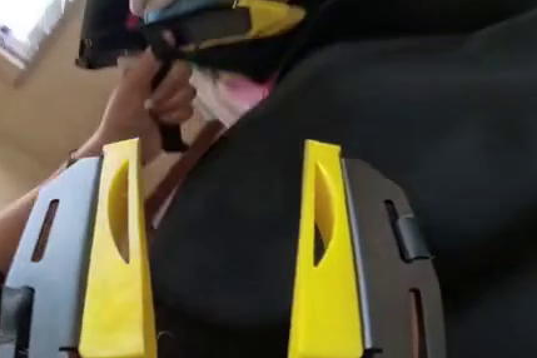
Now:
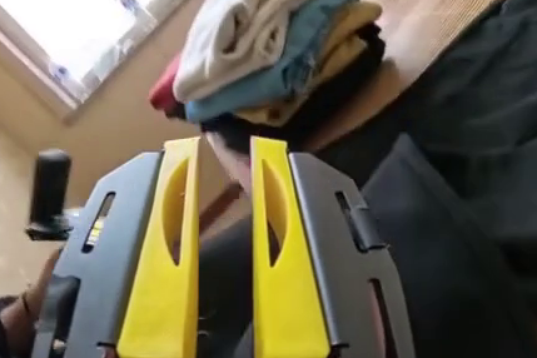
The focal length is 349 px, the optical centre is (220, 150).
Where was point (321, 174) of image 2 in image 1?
moved
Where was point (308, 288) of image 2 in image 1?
moved
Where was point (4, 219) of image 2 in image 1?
out of view
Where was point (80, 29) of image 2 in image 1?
out of view
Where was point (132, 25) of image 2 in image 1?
out of view
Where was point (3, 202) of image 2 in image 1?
out of view
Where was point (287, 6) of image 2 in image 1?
out of view
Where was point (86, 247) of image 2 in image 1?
moved
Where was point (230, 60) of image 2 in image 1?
out of view
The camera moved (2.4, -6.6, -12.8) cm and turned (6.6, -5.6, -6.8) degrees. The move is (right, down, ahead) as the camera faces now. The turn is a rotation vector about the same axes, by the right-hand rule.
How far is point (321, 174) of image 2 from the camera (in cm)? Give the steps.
Same point in image 1: it moved, so can't triangulate
Estimated depth ~ 10.1 cm
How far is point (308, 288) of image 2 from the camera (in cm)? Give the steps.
Same point in image 1: it moved, so can't triangulate
Estimated depth ~ 7.1 cm
